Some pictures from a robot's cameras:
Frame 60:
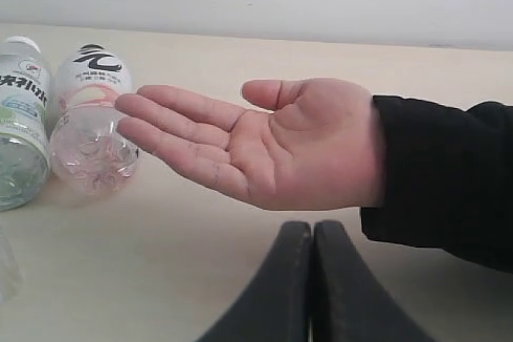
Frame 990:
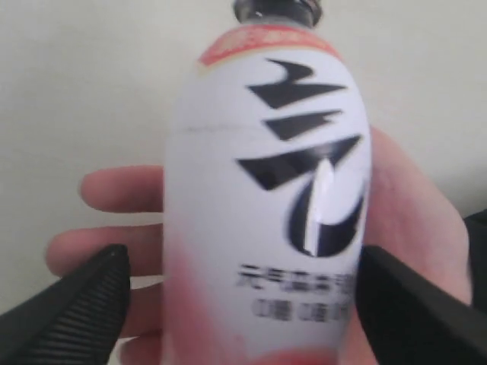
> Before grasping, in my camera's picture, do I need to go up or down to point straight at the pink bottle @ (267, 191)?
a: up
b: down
a
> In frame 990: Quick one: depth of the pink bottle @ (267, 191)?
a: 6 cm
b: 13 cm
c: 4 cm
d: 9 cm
d
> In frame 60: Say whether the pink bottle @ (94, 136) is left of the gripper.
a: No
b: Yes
b
